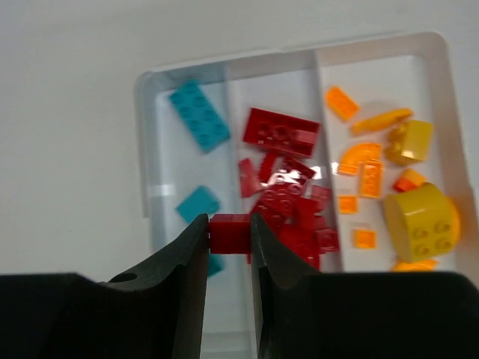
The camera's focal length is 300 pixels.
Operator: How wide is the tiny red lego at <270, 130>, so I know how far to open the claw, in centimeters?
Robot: 3.1
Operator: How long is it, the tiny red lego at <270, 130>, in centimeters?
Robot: 6.1
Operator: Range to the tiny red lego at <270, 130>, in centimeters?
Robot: 26.2
